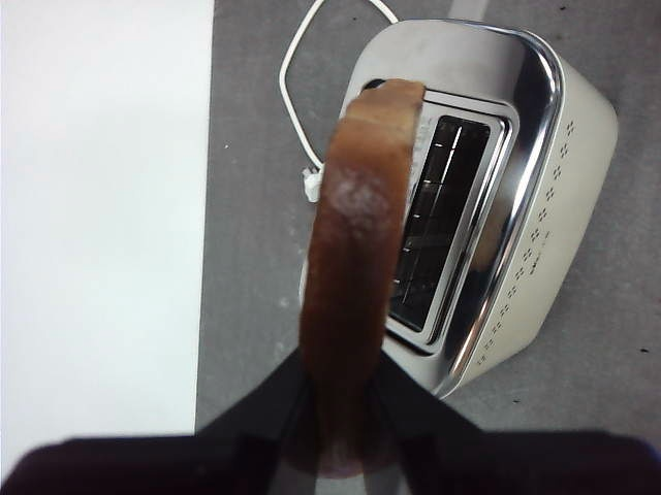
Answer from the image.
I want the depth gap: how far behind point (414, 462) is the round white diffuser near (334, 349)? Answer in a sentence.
I can't tell, because I don't see any round white diffuser.
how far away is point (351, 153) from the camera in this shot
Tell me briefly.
Roughly 85 mm.
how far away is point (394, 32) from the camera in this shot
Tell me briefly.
321 mm from the camera.
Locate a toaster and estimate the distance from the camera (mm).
(537, 206), 282 mm
